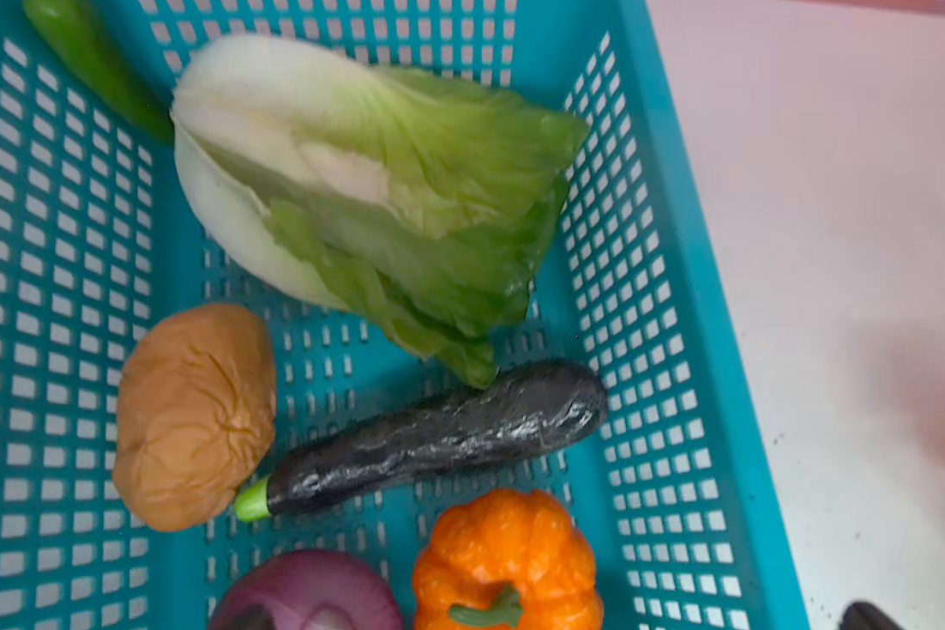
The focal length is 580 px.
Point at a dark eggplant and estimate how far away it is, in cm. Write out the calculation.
Pixel: (467, 431)
Edges: (235, 509), (603, 386)
Span in pixels = √((603 − 235)² + (509 − 386)²) = 388 px
Real span ≈ 16.2 cm
Depth = focal length × real span ÷ span in pixels = 580 × 16.2 ÷ 388 = 24.2 cm
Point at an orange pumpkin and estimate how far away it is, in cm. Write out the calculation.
Pixel: (508, 624)
Edges: (418, 603), (600, 600)
Span in pixels = √((600 − 418)² + (603 − 600)²) = 182 px
Real span ≈ 7.1 cm
Depth = focal length × real span ÷ span in pixels = 580 × 7.1 ÷ 182 = 22.6 cm
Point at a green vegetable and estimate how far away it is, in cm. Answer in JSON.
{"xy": [376, 184], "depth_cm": 21.8}
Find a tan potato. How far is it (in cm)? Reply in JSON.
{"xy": [199, 377], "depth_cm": 21.7}
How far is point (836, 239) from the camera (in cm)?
37.1
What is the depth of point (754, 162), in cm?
37.7
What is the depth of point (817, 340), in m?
0.346
